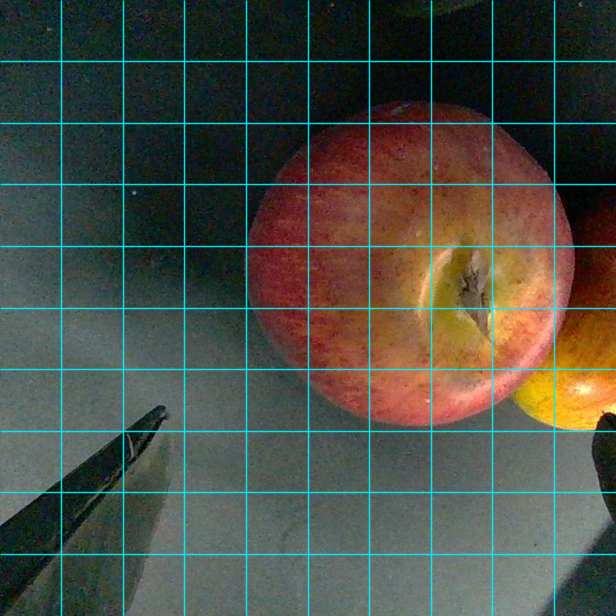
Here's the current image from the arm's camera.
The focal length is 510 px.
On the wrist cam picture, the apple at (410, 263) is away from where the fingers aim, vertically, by 1.2in up.
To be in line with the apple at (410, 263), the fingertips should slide 0.2in to the right.
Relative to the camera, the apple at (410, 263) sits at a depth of 3.8in.
